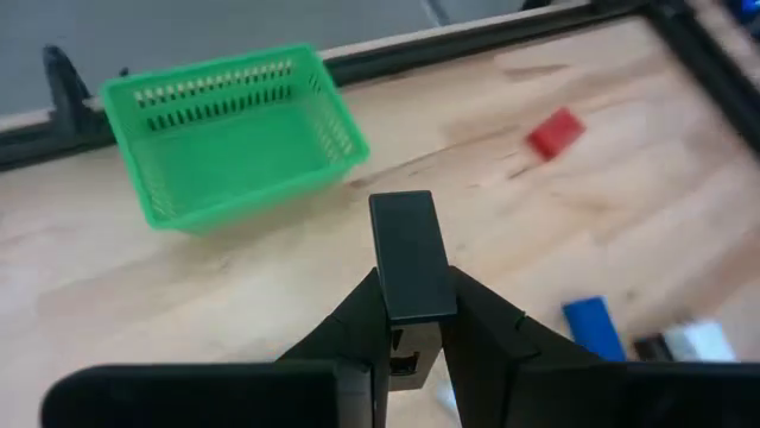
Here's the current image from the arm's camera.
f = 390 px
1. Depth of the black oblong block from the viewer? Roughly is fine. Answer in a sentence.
That's 90 millimeters.
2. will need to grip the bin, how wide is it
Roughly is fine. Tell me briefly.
154 millimeters, roughly.
